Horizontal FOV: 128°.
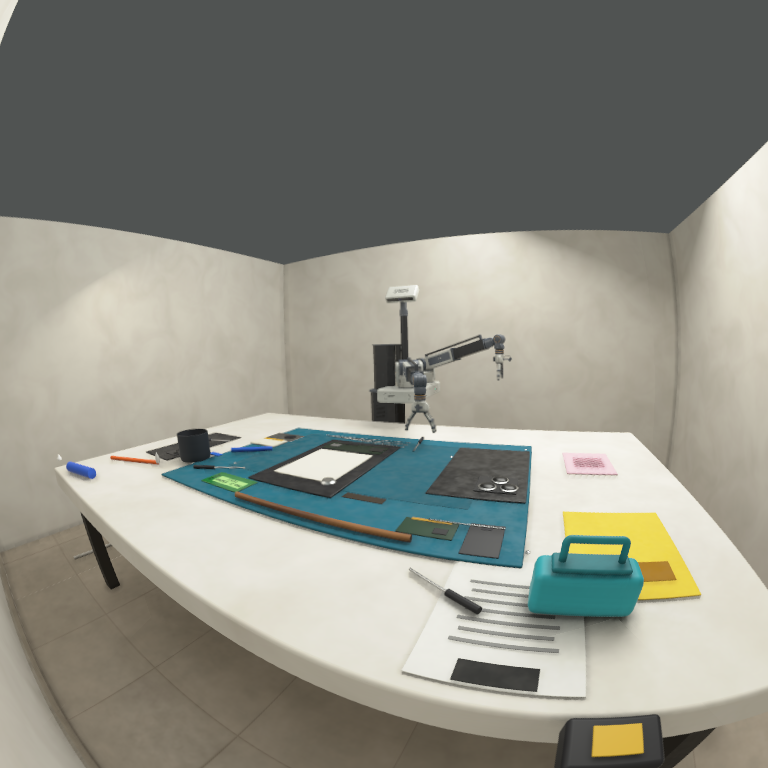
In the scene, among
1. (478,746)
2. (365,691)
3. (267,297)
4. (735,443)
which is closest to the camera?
(365,691)

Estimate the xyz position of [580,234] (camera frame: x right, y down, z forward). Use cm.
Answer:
(187.2, -142.4, 270.2)

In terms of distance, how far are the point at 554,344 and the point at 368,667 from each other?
3.114 metres

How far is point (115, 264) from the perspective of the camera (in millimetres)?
2119

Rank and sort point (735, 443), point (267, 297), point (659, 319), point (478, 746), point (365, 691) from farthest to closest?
1. point (267, 297)
2. point (659, 319)
3. point (735, 443)
4. point (478, 746)
5. point (365, 691)

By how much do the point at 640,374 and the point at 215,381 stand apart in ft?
13.721

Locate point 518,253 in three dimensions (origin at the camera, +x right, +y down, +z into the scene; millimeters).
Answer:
(1295, -1256, 2985)

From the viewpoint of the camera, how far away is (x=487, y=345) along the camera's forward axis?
2156mm

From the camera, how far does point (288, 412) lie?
14.212 ft

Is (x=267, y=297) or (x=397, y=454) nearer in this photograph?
(x=397, y=454)

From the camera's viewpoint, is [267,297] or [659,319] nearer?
[659,319]

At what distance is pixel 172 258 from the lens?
2649 mm

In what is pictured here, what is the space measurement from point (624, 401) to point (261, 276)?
4.139m

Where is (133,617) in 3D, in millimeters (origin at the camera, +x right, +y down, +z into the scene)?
(-1236, 1152, 1101)

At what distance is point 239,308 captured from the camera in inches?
138.02

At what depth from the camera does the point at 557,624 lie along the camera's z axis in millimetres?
472

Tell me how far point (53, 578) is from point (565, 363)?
4.321 meters

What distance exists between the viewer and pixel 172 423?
9.049ft

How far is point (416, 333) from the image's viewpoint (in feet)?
11.519

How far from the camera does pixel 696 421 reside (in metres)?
2.013

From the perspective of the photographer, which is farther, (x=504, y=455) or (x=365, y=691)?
(x=504, y=455)

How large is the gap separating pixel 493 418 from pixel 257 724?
10.142ft

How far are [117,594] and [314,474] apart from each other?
1.423m
